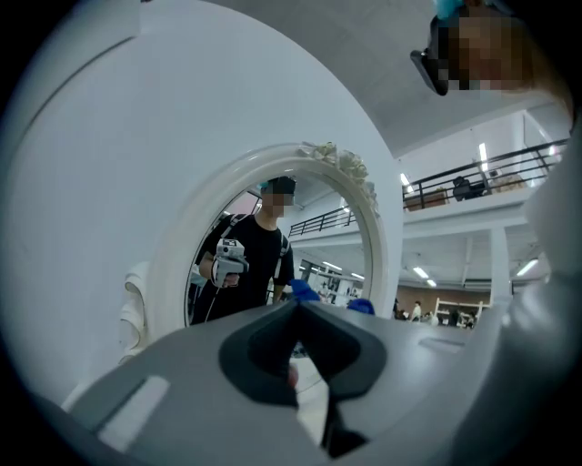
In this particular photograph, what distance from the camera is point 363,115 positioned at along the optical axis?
574mm

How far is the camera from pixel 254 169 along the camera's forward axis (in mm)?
211

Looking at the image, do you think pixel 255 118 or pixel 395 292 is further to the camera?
pixel 395 292

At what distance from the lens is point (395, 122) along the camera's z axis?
8.325 feet

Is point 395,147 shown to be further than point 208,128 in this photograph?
Yes

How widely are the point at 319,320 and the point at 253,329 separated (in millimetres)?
44

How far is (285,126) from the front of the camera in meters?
0.267

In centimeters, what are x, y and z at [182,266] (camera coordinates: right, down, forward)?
(-15.4, 4.6, 15.7)

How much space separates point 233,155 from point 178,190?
4.11 inches

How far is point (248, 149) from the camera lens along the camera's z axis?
215 mm

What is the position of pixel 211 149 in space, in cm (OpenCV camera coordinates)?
(-13.9, -14.2, 19.1)

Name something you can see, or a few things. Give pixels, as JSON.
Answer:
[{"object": "mirror", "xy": [272, 255]}]

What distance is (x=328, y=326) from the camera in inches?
2.86

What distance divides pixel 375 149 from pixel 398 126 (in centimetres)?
392.9

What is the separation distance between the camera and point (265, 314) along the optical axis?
0.263ft

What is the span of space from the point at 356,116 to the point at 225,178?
0.707 m

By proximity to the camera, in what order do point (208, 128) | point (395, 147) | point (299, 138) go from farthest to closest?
1. point (395, 147)
2. point (299, 138)
3. point (208, 128)

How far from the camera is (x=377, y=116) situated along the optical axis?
271.6cm
